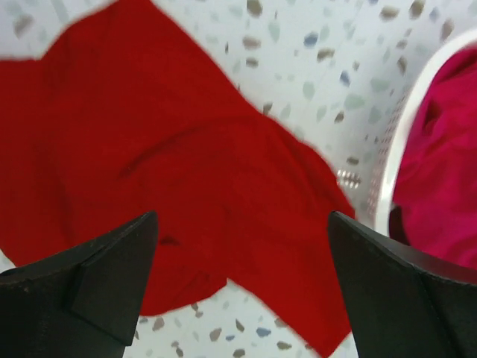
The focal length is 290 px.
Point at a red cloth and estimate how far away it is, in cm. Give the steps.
Pixel: (124, 124)
Edge pixels: (148, 314), (206, 56)
Size in the image = sqrt((206 - 148)^2 + (314 - 56)^2) = 264 px
Real size ≈ 30.2 cm
Distance from the camera = focal length * real size / size in the image = 290 * 30.2 / 264 = 33.2 cm
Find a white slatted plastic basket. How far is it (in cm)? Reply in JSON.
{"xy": [393, 141], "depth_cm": 25.0}
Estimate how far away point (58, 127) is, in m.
0.32
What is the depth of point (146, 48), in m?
0.31
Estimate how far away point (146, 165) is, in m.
0.33
